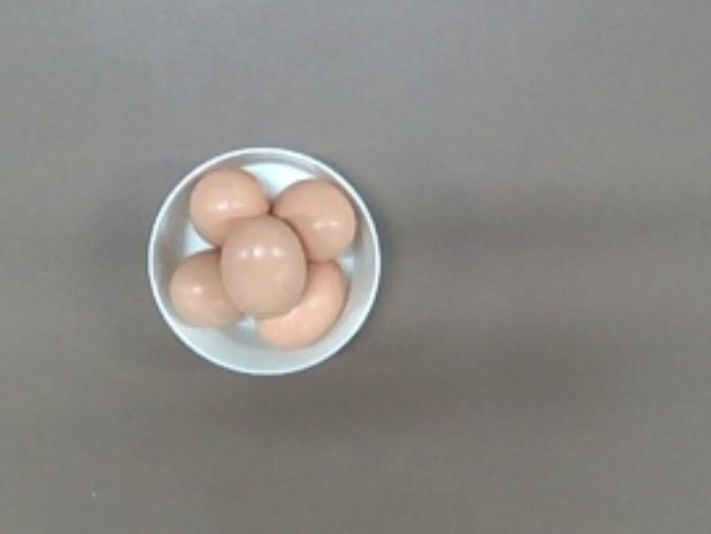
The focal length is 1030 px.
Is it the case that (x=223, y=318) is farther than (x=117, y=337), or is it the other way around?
(x=117, y=337)

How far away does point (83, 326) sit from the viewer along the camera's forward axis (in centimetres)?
58.2

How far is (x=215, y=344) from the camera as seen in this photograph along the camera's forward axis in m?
0.54

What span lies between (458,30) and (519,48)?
0.04 meters

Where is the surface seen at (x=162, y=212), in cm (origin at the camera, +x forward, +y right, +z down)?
(52.5, -10.0, -2.8)

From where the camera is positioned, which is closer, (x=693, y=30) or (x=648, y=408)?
(x=693, y=30)

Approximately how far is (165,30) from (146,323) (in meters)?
0.17

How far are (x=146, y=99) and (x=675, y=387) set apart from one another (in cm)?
34.1

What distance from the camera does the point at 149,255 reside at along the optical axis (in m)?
0.53

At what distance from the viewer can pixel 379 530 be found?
0.61 meters

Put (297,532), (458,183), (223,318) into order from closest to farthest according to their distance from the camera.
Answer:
1. (223,318)
2. (458,183)
3. (297,532)

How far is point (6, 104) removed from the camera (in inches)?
21.79

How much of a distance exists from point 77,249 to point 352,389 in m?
0.17

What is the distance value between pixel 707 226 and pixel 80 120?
35.3 centimetres

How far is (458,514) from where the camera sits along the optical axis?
24.06 inches

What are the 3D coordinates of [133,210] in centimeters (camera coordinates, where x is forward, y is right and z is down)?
(56.8, -12.4, -3.2)

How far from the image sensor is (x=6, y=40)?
54.6cm

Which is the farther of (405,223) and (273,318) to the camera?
(405,223)

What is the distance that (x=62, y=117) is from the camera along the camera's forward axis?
556mm

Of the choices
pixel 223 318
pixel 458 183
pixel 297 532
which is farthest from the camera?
pixel 297 532

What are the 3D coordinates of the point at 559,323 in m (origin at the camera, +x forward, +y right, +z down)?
(0.587, 0.115, 0.032)

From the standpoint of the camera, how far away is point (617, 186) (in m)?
0.57
